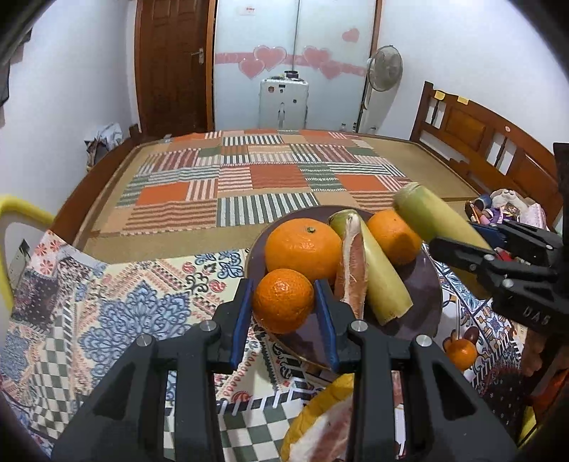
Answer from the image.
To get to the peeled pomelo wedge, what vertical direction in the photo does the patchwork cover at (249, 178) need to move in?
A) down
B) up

A

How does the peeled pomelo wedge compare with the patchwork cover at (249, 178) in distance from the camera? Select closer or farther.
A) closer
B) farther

A

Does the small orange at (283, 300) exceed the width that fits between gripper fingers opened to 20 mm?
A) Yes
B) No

A

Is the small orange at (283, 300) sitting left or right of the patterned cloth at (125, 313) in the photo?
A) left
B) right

B

